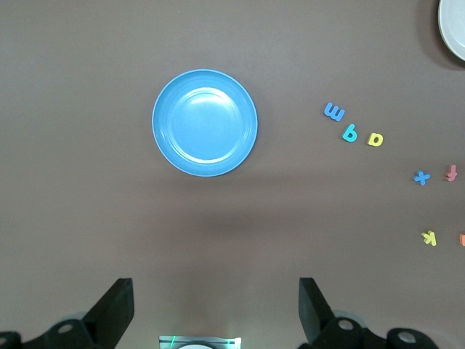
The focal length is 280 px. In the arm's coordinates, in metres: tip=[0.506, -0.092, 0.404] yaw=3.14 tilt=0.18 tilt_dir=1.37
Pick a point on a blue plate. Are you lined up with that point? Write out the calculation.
Blue plate: at (204, 120)
Going straight down, the gripper lands at: (236, 156)
Gap right in the picture ≈ -0.060 m
Gap up in the picture ≈ 0.069 m
Picture right, in the arm's axes = (cos(yaw), sin(yaw)) = (cos(3.14), sin(3.14)) = (-1.000, 0.002)
Picture up, in the arm's axes = (-sin(yaw), cos(yaw)) = (-0.002, -1.000)
Move = gap right × picture right + gap up × picture up = -0.060 × (-1.000, 0.002) + 0.069 × (-0.002, -1.000) = (0.060, -0.069) m
Target = tip + move = (0.506, -0.092) + (0.060, -0.069) = (0.566, -0.161) m
Distance to move = √(0.060² + (-0.069)²) = 0.091 m
Lined up (within 0.02 m)? 0.091 ≥ 0.02, so no
